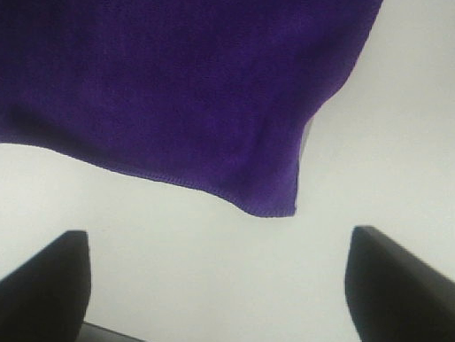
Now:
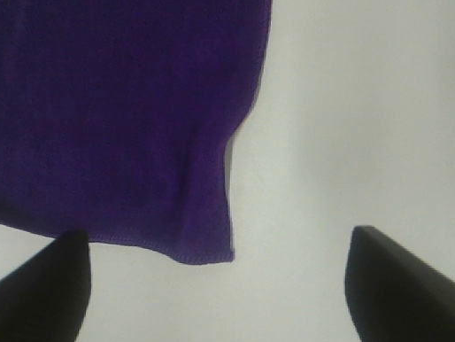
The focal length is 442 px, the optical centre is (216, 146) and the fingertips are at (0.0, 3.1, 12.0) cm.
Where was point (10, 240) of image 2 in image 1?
[74, 167]
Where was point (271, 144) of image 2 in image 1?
[353, 123]
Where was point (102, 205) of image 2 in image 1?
[170, 150]
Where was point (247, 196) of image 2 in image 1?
[318, 161]
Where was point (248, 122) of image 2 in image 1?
[334, 98]
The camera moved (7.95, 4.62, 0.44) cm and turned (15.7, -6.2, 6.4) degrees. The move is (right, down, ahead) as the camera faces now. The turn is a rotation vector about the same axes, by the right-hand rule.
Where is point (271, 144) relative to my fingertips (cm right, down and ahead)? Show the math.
In image 1: (353, 123)
Lens distortion: small
Corrected for the turn = (353, 123) rotated by (-15.7, 6.2, -6.4) degrees = (414, 228)
Disparity in x = 414 - 271 = 143 px
Pixels from centre = 414 - 216 = 198 px
Depth = (focal length * move right - pixels from centre * move ahead) / disparity = (442 * 7.95 - 198 * 0.44) / 143 = (3513.9 - 87.12) / 143 = 3426.78 / 143 = 24.0 cm
Right of the camera = (x - centre x) * depth / focal length = (271 - 216) * 24.0 / 442 = 3.0 cm
Down from the camera = (y - centre y) * depth / focal length = (144 - 146) * 24.0 / 442 = -0.1 cm
Offset = (right, down, depth) - fingertips = (3.0, -0.1, 24.0) - (0.0, 3.1, 12.0) = (3.0, -3.2, 12.0) cm
Between the fingers? no
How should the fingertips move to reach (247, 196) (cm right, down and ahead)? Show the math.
In image 1: (318, 161)
Lens distortion: small
Corrected for the turn = (318, 161) rotated by (-15.7, 6.2, -6.4) degrees = (384, 273)
Disparity in x = 384 - 247 = 137 px
Pixels from centre = 384 - 216 = 168 px
Depth = (focal length * move right - pixels from centre * move ahead) / disparity = (442 * 7.95 - 168 * 0.44) / 137 = (3513.9 - 73.92) / 137 = 3439.98 / 137 = 25.1 cm
Right of the camera = (x - centre x) * depth / focal length = (247 - 216) * 25.1 / 442 = 1.8 cm
Down from the camera = (y - centre y) * depth / focal length = (196 - 146) * 25.1 / 442 = 2.8 cm
Offset = (right, down, depth) - fingertips = (1.8, 2.8, 25.1) - (0.0, 3.1, 12.0) = (1.8, -0.3, 13.1) cm
Between the fingers? no
